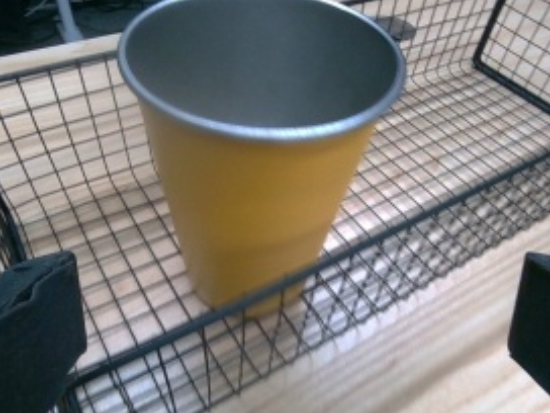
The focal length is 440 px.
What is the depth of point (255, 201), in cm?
12.9
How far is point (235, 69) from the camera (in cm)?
17.4
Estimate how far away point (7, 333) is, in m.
0.062
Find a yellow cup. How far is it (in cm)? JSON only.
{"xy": [265, 75], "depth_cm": 17.7}
